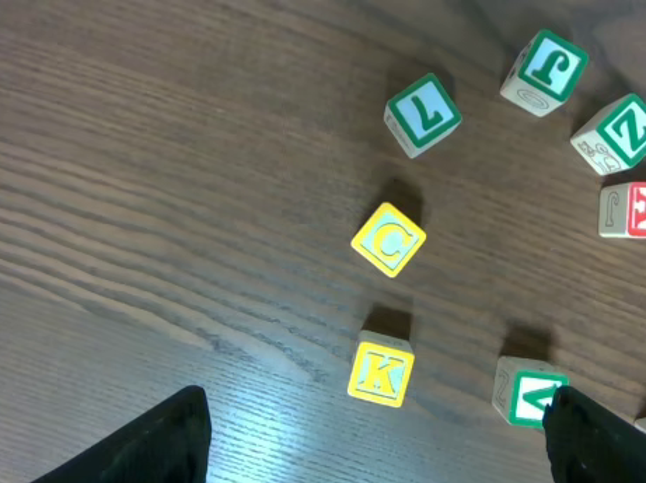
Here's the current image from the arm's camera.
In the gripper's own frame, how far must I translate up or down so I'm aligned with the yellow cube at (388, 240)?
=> Move 1.1in down.
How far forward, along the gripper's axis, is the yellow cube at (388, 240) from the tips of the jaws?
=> About 5.8in, forward only.
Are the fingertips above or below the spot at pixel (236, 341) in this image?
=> In the image, the fingertips are below the spot at pixel (236, 341).
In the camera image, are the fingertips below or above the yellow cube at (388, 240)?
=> In the camera image, the fingertips are below the yellow cube at (388, 240).
